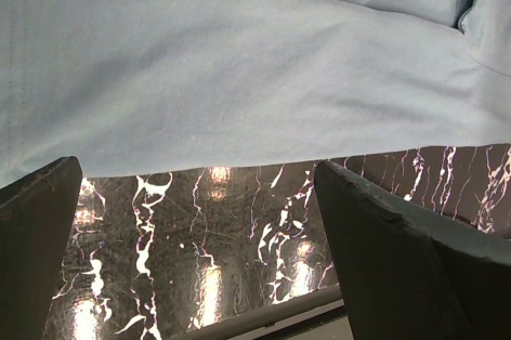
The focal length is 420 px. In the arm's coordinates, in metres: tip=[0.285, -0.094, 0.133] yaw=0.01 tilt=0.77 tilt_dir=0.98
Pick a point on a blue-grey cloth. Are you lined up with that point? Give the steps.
Blue-grey cloth: pixel (128, 59)
Going straight down, the gripper lands at: (103, 100)
Error right in the picture ≈ 0.016 m
Error up in the picture ≈ 0.024 m
Picture right, in the arm's axes = (cos(yaw), sin(yaw)) = (cos(0.01), sin(0.01)) = (1.000, 0.010)
Picture up, in the arm's axes = (-sin(yaw), cos(yaw)) = (-0.010, 1.000)
Move = error right × picture right + error up × picture up = 0.016 × (1.000, 0.010) + 0.024 × (-0.010, 1.000) = (0.016, 0.024) m
Goal = tip + move = (0.285, -0.094) + (0.016, 0.024) = (0.301, -0.070) m
Length of the move = √(0.016² + 0.024²) = 0.029 m
Lined up (within 0.02 m)? 0.029 ≥ 0.02, so no
